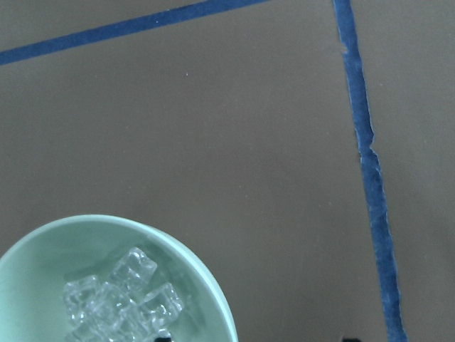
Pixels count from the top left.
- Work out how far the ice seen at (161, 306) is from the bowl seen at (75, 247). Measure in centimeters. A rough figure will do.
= 6
